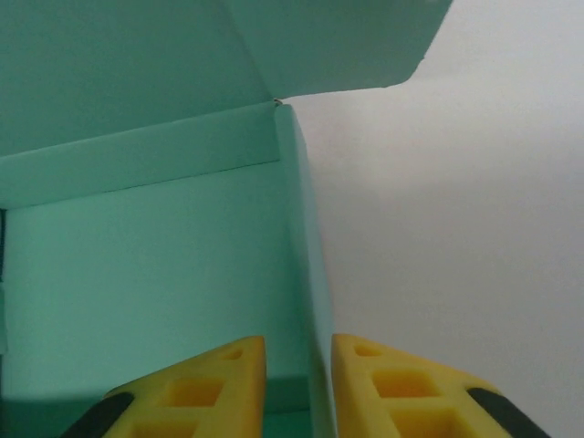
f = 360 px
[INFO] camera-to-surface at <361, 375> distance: 7.0 centimetres.
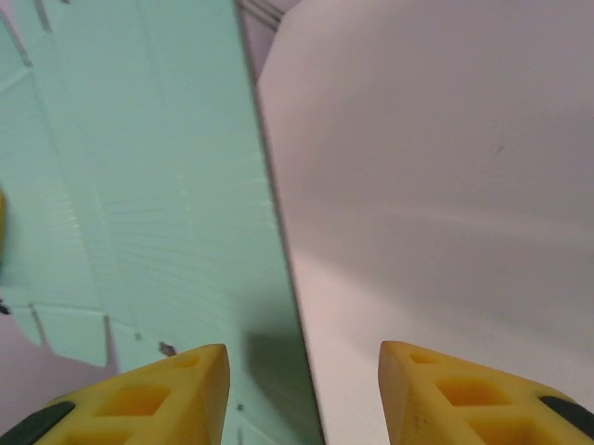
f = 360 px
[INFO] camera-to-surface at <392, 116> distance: 35.6 centimetres.
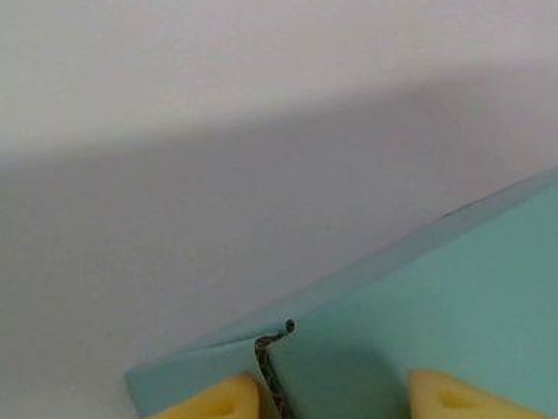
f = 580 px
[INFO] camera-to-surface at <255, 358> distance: 8.7 centimetres.
